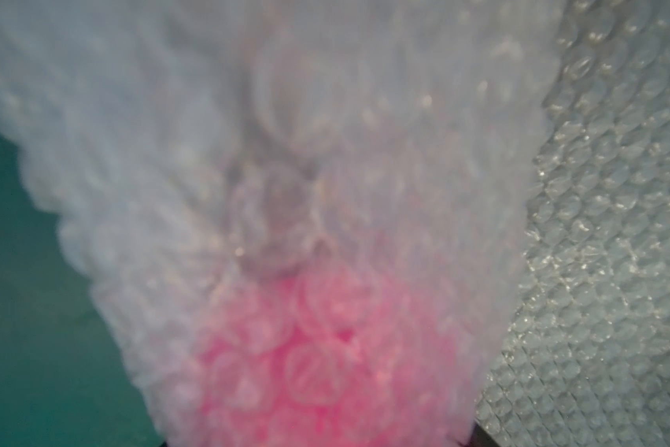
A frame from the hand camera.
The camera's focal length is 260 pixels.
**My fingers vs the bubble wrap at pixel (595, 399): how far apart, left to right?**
Approximately 131 mm to the right.

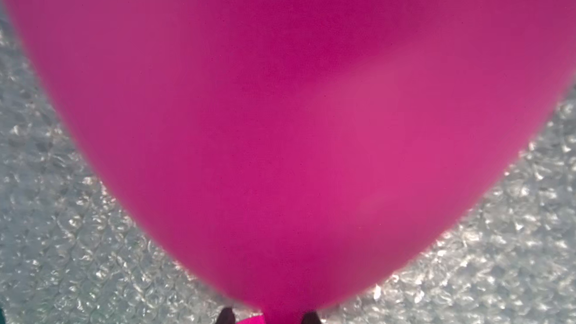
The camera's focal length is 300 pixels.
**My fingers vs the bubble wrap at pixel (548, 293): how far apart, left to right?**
Approximately 110 mm to the right.

